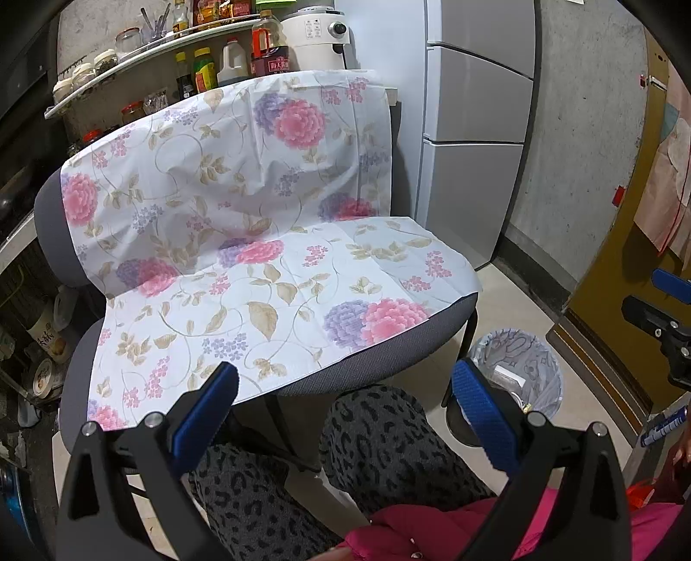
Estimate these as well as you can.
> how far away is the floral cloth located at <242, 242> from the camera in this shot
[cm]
~55.5 centimetres.
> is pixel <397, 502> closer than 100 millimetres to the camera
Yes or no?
No.
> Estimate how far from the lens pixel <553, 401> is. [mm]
~453 millimetres.
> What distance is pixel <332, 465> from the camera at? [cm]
~34.3 centimetres.
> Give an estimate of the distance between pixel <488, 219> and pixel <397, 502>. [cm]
~97.5 centimetres.
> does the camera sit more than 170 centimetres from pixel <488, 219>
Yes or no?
No.
